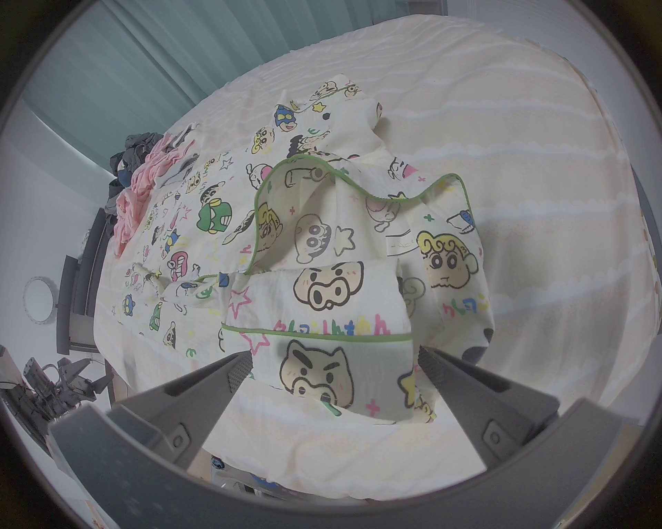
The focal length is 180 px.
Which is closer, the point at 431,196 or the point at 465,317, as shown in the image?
the point at 465,317

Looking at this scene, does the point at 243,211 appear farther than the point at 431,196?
Yes

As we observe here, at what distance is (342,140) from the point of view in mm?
139

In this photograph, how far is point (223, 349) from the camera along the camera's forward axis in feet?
0.470

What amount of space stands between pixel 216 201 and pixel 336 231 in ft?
0.561

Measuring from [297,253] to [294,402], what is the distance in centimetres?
12.7

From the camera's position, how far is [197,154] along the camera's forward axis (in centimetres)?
31.1

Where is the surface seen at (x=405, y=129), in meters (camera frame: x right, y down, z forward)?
(0.086, -0.156, 0.165)

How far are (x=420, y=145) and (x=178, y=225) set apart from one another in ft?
1.146

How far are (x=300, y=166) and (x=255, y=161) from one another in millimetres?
118

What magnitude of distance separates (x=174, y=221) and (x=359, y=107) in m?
0.325

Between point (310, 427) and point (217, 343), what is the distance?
11.5 cm

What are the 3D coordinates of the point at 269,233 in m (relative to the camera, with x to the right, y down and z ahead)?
(-0.053, -0.027, 0.148)

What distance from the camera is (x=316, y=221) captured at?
16.6cm

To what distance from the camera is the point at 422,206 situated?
12.7 cm

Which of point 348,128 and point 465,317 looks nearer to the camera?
point 465,317

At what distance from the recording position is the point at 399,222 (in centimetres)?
13.5

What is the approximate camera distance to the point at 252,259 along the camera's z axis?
0.144 meters

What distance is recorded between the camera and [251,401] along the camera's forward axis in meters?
0.129

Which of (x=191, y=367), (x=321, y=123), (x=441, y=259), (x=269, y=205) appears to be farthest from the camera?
(x=321, y=123)

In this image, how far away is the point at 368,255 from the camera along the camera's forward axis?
12.2 centimetres

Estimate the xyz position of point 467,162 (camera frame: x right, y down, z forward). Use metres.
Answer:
(0.135, -0.101, 0.133)

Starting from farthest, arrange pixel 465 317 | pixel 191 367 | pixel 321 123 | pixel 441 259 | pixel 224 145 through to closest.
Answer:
pixel 224 145, pixel 321 123, pixel 191 367, pixel 441 259, pixel 465 317
